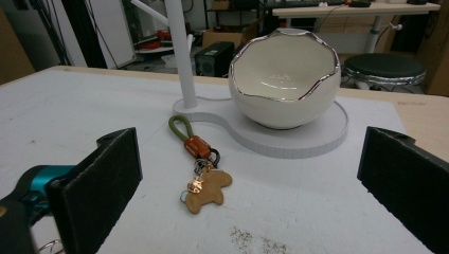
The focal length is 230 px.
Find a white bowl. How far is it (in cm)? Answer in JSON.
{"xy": [286, 71], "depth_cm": 32.9}
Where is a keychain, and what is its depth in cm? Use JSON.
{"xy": [203, 193], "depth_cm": 22.9}
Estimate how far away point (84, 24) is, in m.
1.18
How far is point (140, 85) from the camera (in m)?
0.48
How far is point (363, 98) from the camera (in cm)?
37.8
